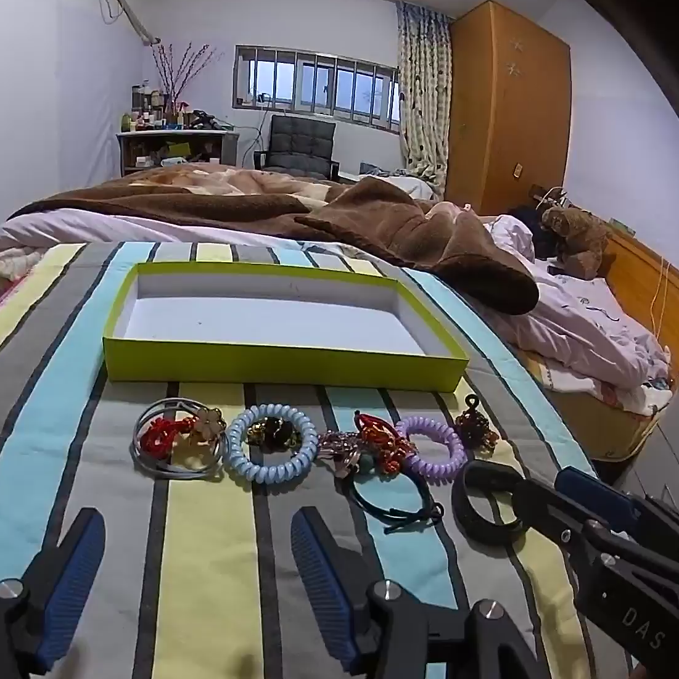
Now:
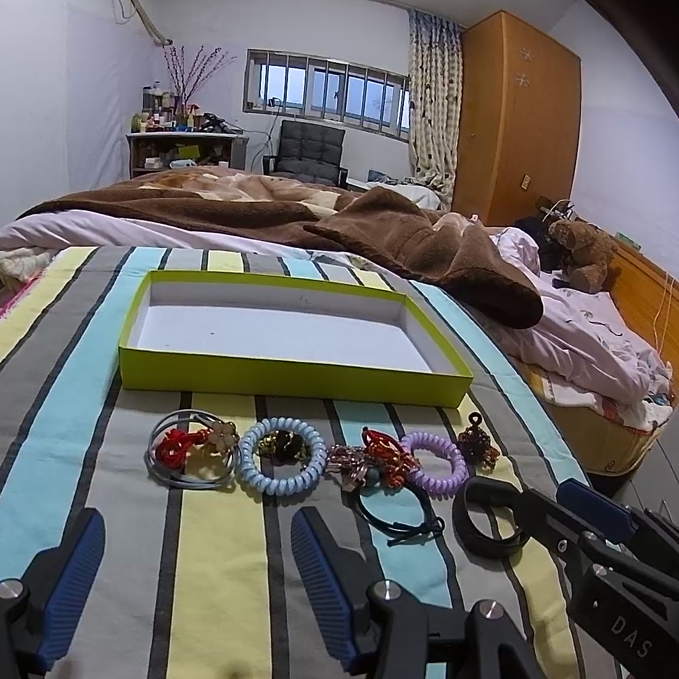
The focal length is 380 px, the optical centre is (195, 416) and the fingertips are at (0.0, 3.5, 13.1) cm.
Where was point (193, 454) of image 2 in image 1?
[179, 444]
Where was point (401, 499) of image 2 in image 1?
[398, 485]
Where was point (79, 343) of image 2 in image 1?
[66, 337]
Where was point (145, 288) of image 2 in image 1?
[132, 279]
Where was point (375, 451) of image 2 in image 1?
[368, 435]
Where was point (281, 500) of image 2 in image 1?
[271, 488]
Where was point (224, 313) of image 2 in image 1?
[213, 303]
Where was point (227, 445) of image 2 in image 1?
[213, 433]
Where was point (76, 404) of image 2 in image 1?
[62, 397]
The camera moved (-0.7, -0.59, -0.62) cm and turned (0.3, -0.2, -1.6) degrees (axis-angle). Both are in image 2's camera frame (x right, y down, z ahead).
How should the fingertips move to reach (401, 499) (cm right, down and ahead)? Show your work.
Same point in image 1: (398, 485)
Lens distortion: too large to triangulate
Estimated depth ≈ 20.1 cm
Right of the camera ≈ 12.4 cm
Down from the camera ≈ 5.0 cm
Offset = (right, down, depth) − fingertips = (12.4, 5.0, 20.1) − (0.0, 3.5, 13.1) = (12.4, 1.5, 7.0) cm
Between the fingers? no
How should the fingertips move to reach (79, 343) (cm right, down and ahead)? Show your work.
Same point in image 1: (66, 337)
Lens distortion: small
With the camera's turn undone = (66, 337) rotated by (-0.3, 0.2, 1.6) degrees = (70, 336)
Disparity in x = 70 − 79 = -9 px, too small to triangulate
Estimated depth ≈ 31.0 cm
Right of the camera ≈ -9.9 cm
Down from the camera ≈ -6.2 cm
Offset = (right, down, depth) − fingertips = (-9.9, -6.2, 31.0) − (0.0, 3.5, 13.1) = (-9.9, -9.7, 17.9) cm
Between the fingers? no
